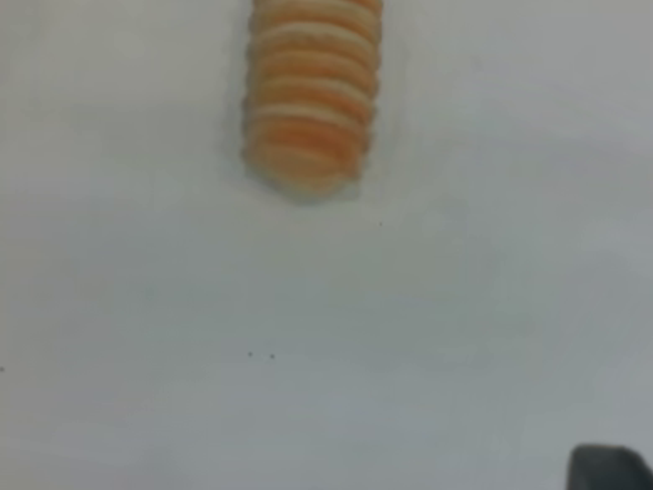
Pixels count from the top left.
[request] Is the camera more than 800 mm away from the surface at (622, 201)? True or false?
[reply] False
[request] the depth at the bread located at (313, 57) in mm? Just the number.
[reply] 465
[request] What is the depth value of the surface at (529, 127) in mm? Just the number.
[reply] 505
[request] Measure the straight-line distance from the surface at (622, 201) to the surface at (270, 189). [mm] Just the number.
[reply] 167
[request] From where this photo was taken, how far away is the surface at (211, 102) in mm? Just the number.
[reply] 504
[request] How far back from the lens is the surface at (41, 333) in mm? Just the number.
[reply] 444
